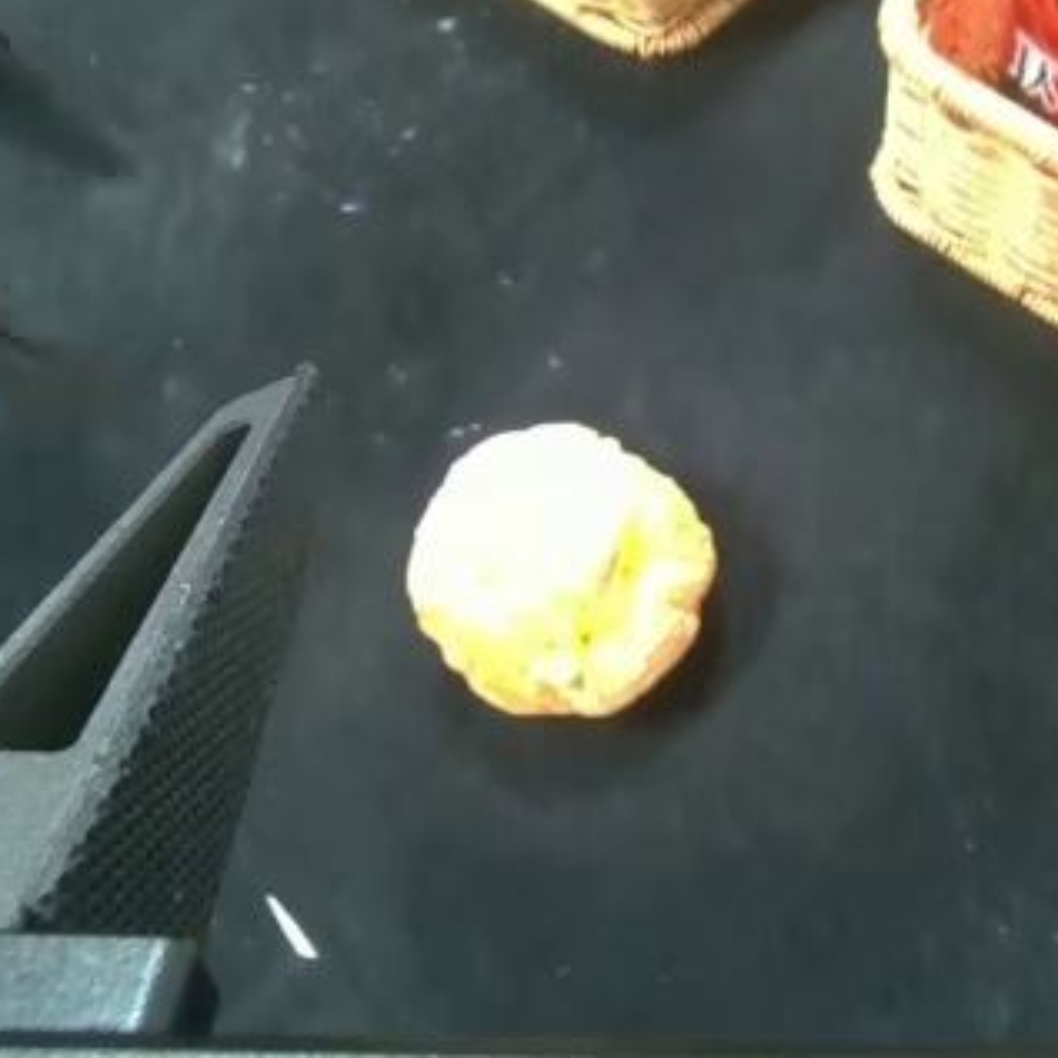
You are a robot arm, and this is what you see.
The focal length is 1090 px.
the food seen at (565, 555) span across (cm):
7.5
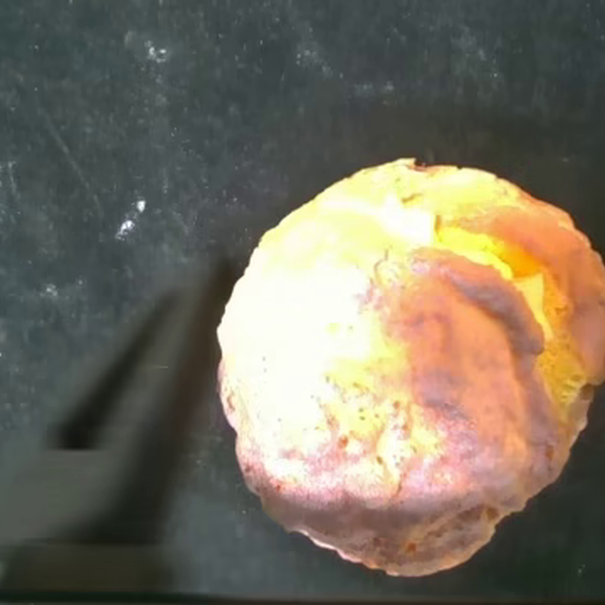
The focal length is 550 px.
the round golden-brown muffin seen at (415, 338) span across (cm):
6.0
